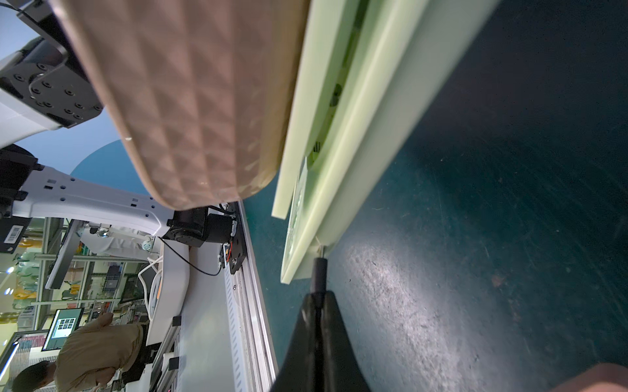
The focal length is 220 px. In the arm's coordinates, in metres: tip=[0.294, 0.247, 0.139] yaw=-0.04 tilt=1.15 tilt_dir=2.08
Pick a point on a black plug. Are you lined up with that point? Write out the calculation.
Black plug: at (319, 271)
Spot straight below the gripper: (441, 303)
Gap right in the picture: about 0.006 m, after correcting for the viewing angle (in raw pixels, the point is left of the landing spot)
Gap up in the picture: about 0.014 m
Picture right, in the arm's axes = (cos(yaw), sin(yaw)) = (cos(-0.04), sin(-0.04)) = (0.999, -0.040)
Picture up, in the arm's axes = (-sin(yaw), cos(yaw)) = (0.040, 0.999)
Move = gap right * picture right + gap up * picture up = 0.006 * (0.999, -0.040) + 0.014 * (0.040, 0.999) = (0.007, 0.014) m
Goal = tip + move = (0.294, 0.247) + (0.007, 0.014) = (0.301, 0.261) m
Length of the move = sqrt(0.007^2 + 0.014^2) = 0.016 m
Lined up (within 0.02 m)? 0.016 < 0.02, so yes
